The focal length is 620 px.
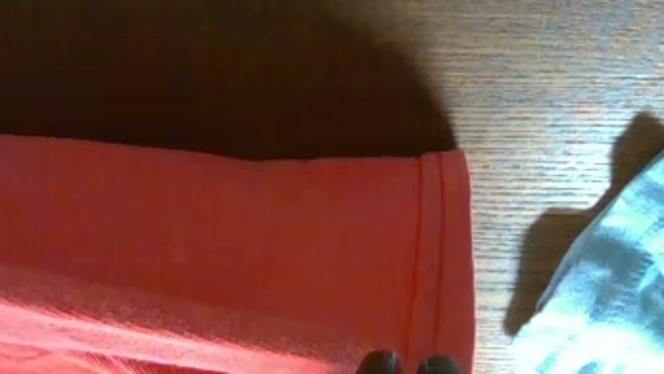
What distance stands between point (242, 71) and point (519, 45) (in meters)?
0.085

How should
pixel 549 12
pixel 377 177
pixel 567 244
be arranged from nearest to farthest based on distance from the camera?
pixel 549 12 < pixel 377 177 < pixel 567 244

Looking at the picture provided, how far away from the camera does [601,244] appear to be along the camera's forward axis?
0.645 ft

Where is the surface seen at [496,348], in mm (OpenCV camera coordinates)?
(65, 64, 243)

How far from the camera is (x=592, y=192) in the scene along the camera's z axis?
19.8 centimetres

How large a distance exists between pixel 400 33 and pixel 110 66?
0.092 m

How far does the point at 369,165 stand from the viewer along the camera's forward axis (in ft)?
0.638

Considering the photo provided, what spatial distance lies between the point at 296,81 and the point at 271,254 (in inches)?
2.10

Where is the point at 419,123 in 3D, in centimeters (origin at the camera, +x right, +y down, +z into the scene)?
(2.8, -2.0, 19.5)

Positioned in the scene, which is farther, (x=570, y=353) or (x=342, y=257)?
(x=570, y=353)

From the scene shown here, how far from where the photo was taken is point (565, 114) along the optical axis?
0.185m

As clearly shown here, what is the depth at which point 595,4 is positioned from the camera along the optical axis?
0.543 feet

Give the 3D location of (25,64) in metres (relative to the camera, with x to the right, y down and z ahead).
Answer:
(-0.096, -0.039, 0.208)

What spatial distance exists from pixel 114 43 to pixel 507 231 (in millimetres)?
142

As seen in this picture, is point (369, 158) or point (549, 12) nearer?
point (549, 12)

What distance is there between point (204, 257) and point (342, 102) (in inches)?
2.47

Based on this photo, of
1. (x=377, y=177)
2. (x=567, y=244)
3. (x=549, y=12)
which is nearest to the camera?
(x=549, y=12)

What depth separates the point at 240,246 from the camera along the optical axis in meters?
0.191

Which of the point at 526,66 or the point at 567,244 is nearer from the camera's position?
the point at 526,66

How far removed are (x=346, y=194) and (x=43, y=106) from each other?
0.107m

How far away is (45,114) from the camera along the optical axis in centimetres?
21.8

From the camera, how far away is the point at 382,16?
17.9 cm

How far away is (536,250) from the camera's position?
0.214 meters
